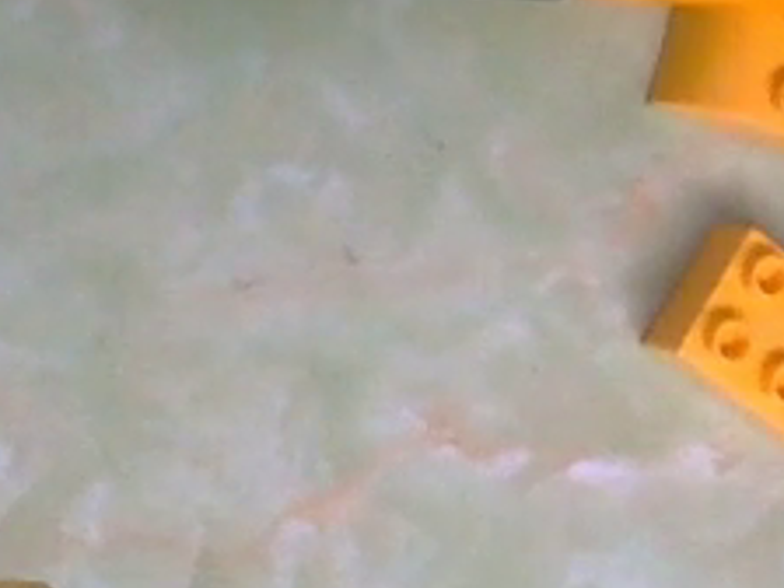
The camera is 28 cm above the table.
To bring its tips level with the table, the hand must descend 19 cm.
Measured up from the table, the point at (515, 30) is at 0 cm.
